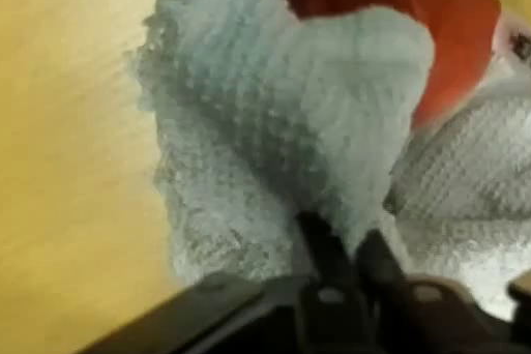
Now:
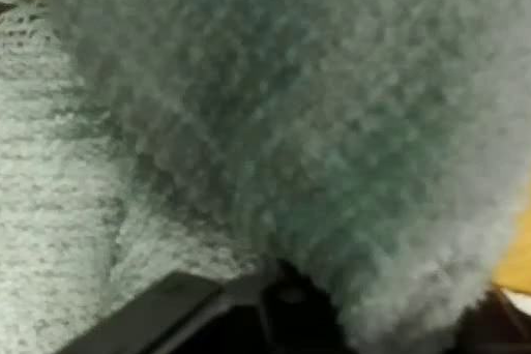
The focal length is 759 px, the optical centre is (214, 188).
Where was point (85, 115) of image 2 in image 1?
out of view
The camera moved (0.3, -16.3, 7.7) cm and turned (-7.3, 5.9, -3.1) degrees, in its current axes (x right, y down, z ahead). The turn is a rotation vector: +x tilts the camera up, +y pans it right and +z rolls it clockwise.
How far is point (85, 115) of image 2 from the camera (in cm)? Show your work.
Match in image 1: out of view, so can't triangulate
Depth by eye ≈ 17.5 cm
